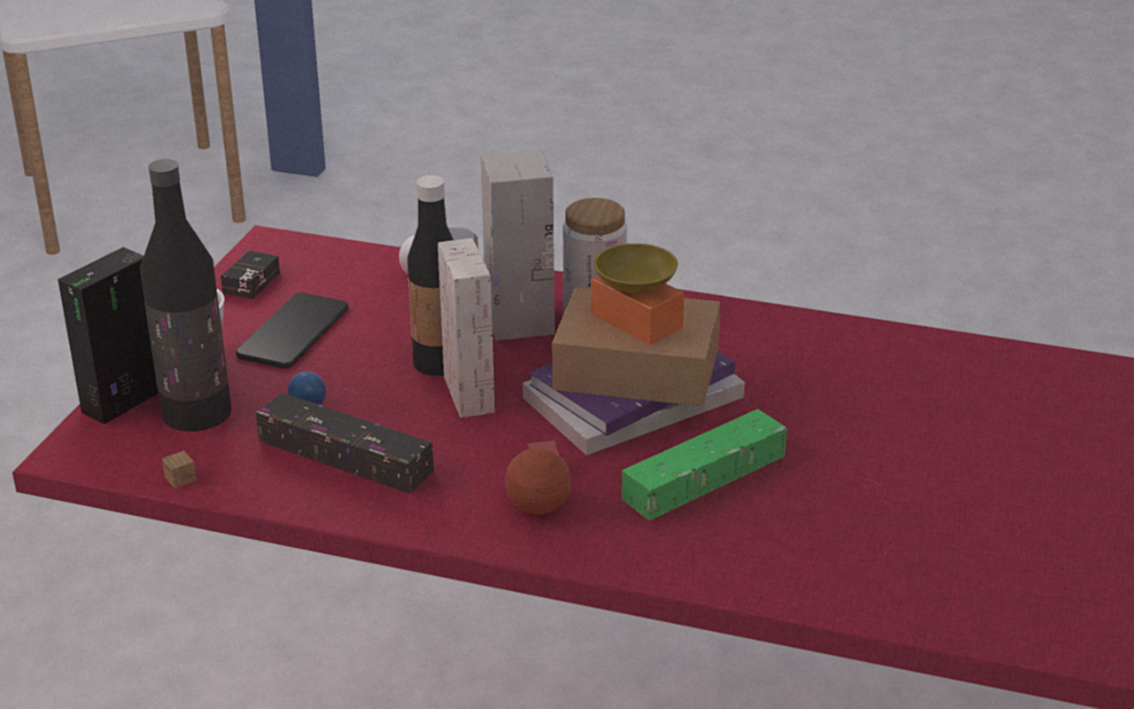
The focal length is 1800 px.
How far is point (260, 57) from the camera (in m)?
3.795
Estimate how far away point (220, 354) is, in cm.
192.8
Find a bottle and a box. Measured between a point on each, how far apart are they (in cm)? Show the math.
Bottle: pixel (182, 313), depth ≈ 187.1 cm
Box: pixel (467, 327), depth ≈ 191.1 cm
Offset in the image plane ≈ 29.4 cm
Depth offset = 191.1 - 187.1 = 4.0 cm
Total distance = sqrt(offset in the image plane^2 + depth offset^2) = sqrt(29.4^2 + 4.0^2) = 29.7 cm
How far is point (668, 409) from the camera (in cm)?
194.3
